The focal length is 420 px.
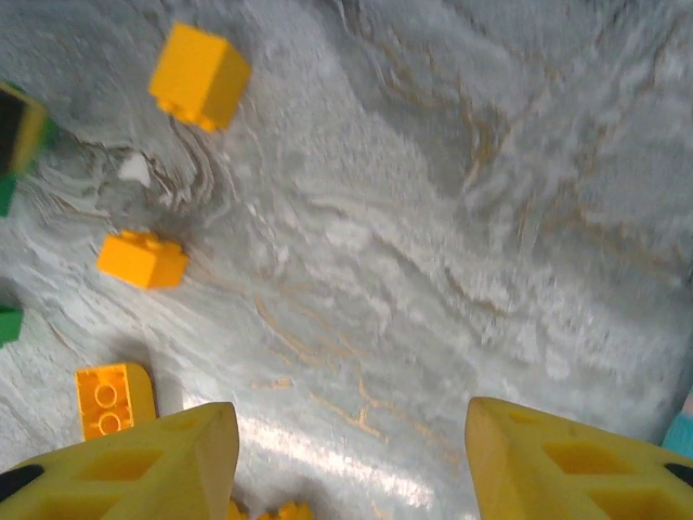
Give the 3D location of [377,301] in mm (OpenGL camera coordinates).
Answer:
(16, -22, -225)

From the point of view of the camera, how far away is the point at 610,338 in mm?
206

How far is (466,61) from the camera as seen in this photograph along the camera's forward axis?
219 millimetres

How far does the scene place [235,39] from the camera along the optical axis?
9.46 inches

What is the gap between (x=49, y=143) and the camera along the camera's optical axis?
0.259m

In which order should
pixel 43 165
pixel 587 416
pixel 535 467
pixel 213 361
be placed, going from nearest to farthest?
pixel 535 467
pixel 587 416
pixel 213 361
pixel 43 165

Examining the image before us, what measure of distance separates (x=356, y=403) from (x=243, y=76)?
18.9cm

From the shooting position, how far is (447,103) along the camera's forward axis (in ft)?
0.722

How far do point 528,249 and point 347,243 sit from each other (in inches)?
3.67

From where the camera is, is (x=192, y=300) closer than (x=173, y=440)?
No

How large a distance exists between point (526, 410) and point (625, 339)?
158 millimetres

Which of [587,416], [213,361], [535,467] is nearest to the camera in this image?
[535,467]

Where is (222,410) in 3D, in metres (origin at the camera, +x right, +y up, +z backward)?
(-0.025, -0.030, -0.085)

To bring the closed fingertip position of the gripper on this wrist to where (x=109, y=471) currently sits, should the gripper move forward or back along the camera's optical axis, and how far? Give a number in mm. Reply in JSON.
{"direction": "back", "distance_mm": 23}

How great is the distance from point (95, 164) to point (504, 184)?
23.6 cm

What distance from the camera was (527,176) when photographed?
0.699 feet

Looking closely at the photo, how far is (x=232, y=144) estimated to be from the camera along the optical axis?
24.0cm

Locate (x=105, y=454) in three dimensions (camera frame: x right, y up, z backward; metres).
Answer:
(-0.040, -0.032, -0.070)

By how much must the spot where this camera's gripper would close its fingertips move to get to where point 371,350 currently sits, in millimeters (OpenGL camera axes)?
(12, -12, -132)

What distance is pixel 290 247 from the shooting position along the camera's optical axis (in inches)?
9.18

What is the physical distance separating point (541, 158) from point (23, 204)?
30.6 centimetres

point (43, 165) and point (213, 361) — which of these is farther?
point (43, 165)

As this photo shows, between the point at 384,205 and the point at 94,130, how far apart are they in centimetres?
18.3

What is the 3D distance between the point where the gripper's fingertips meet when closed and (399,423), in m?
0.141

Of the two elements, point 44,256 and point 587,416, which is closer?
point 587,416

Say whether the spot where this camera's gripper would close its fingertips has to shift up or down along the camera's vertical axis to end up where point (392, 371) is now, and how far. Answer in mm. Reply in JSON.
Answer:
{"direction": "down", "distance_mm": 23}

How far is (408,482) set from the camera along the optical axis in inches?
8.69
